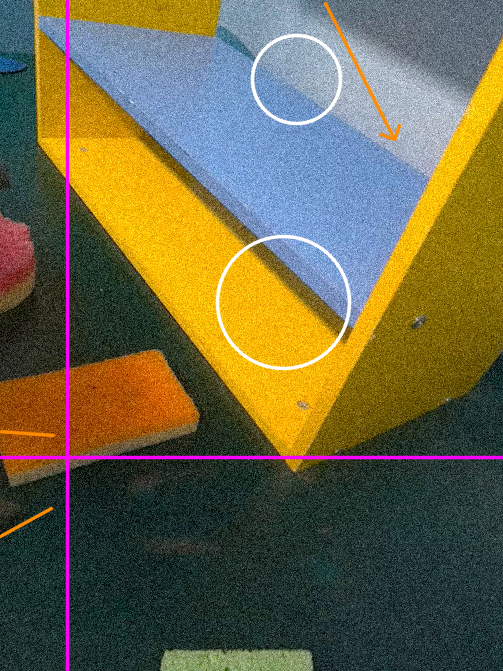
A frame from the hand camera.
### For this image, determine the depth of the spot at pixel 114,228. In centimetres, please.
Estimated at 52.1 cm.

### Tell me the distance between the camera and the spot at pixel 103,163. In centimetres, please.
Around 61.3 cm.

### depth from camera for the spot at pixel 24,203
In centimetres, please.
53.7 cm.

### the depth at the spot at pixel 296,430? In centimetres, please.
The camera is 37.6 cm from the spot at pixel 296,430.

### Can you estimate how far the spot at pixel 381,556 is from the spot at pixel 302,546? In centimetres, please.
Around 5.1 cm.

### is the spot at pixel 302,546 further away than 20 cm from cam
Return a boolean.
True

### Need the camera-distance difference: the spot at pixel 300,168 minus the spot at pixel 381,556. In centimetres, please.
It's 7.8 cm deeper.

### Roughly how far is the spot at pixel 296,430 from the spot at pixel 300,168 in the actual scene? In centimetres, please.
About 20.7 cm, straight-line.

